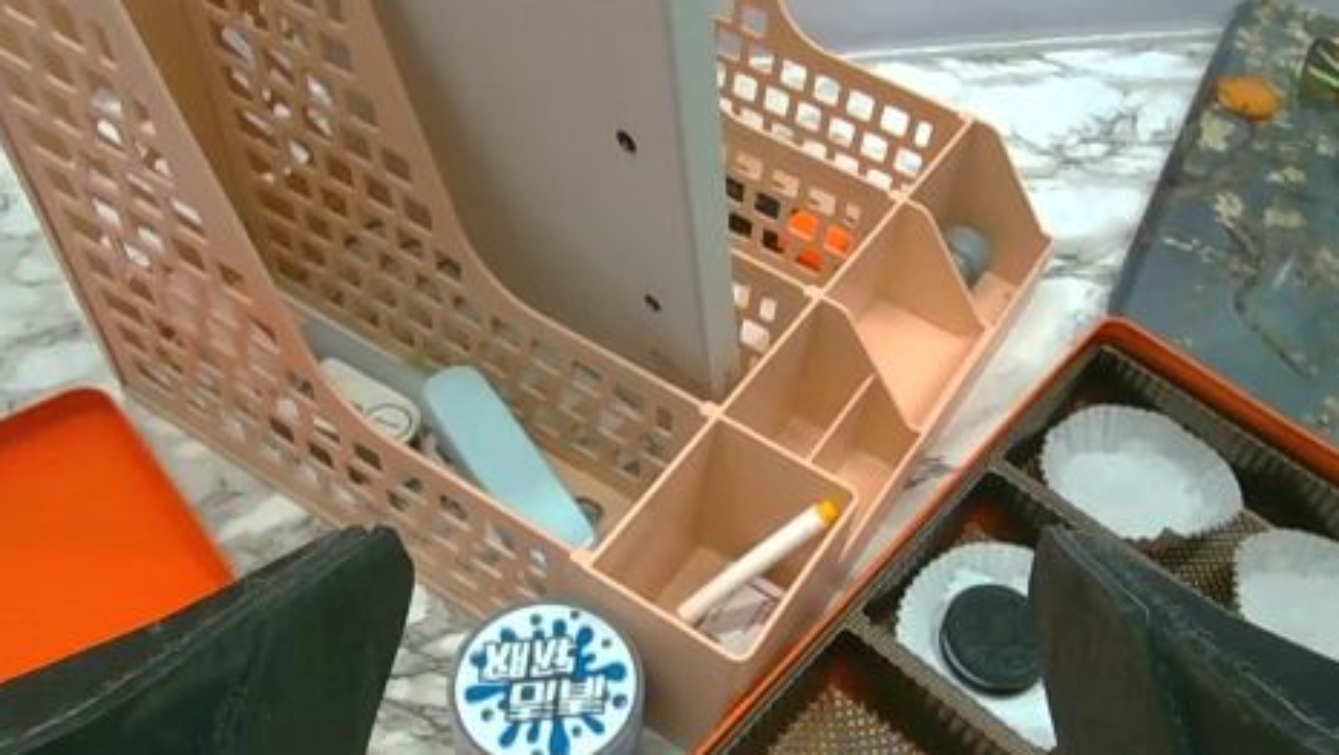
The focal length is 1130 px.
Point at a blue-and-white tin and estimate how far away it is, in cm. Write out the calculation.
Location: (548, 704)
Edges: (453, 727), (643, 727)
Size in pixels = 643 - 453 = 190 px
True size ≈ 6.1 cm
Depth = focal length × true size / size in pixels = 1130 × 6.1 / 190 = 36.3 cm
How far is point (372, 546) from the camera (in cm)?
13.9
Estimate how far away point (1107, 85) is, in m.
0.768
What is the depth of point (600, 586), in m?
0.381
